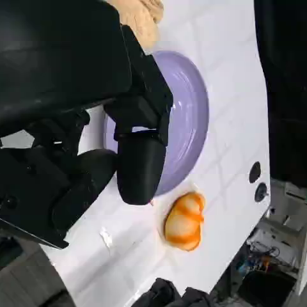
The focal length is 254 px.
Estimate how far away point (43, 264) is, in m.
1.02
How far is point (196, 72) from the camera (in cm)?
35.3
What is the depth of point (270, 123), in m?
0.84
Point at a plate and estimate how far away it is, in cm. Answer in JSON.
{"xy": [191, 121], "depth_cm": 39.5}
